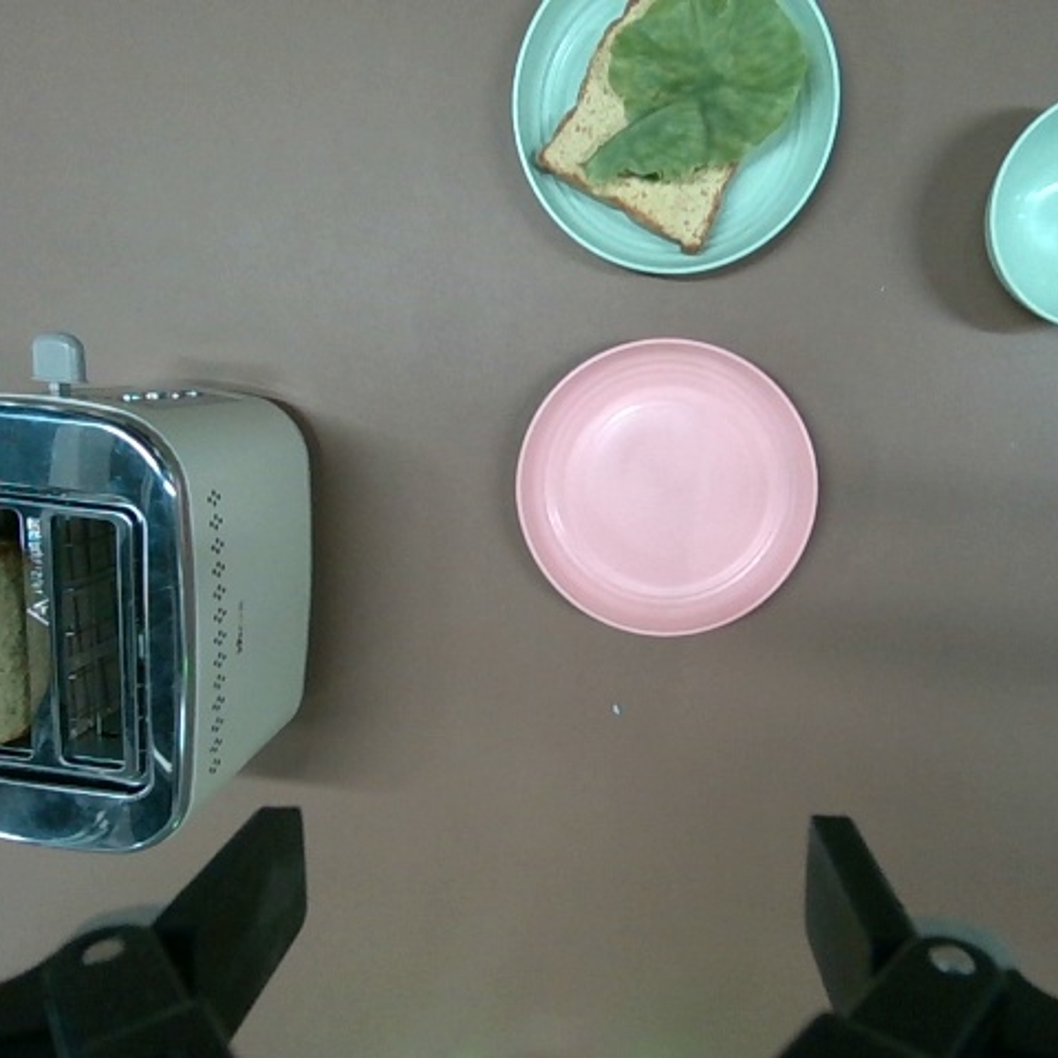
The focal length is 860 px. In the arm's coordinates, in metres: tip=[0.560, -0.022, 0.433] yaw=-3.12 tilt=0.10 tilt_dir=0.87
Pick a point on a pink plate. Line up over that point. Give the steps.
Pink plate: pixel (664, 474)
Spot straight below the gripper: (637, 525)
Error right in the picture: about 0.019 m
Error up in the picture: about 0.035 m
Picture right, in the arm's axes = (cos(yaw), sin(yaw)) = (cos(-3.12), sin(-3.12)) = (-1.000, -0.022)
Picture up, in the arm's axes = (-sin(yaw), cos(yaw)) = (0.022, -1.000)
Move = error right * picture right + error up * picture up = 0.019 * (-1.000, -0.022) + 0.035 * (0.022, -1.000) = (-0.018, -0.035) m
Target = tip + move = (0.560, -0.022) + (-0.018, -0.035) = (0.542, -0.057) m
Distance to move = sqrt((-0.018)^2 + (-0.035)^2) = 0.039 m
Lined up already (within 0.02 m)? 0.039 >= 0.02, so no
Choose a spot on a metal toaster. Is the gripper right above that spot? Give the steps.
Metal toaster: pixel (155, 505)
Spot straight below the gripper: (637, 525)
Error right in the picture: about -0.238 m
Error up in the picture: about 0.039 m
Picture right, in the arm's axes = (cos(yaw), sin(yaw)) = (cos(-3.12), sin(-3.12)) = (-1.000, -0.022)
Picture up, in the arm's axes = (-sin(yaw), cos(yaw)) = (0.022, -1.000)
Move = error right * picture right + error up * picture up = -0.238 * (-1.000, -0.022) + 0.039 * (0.022, -1.000) = (0.239, -0.034) m
Target = tip + move = (0.560, -0.022) + (0.239, -0.034) = (0.799, -0.056) m
Distance to move = sqrt(0.239^2 + (-0.034)^2) = 0.241 m
Lined up (within 0.02 m)? 0.241 >= 0.02, so no
